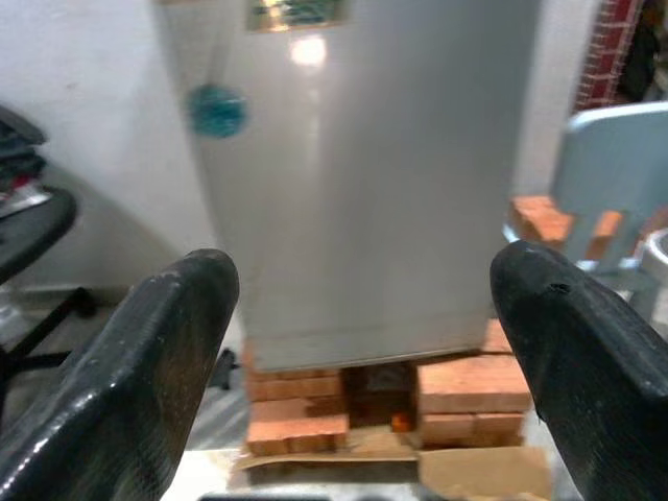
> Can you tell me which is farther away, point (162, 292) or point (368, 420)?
point (368, 420)
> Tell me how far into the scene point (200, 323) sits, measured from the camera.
about 8.0 cm
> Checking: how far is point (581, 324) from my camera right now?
about 6.8 cm
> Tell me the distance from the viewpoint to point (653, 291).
about 84.9 cm
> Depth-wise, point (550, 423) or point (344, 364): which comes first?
point (550, 423)
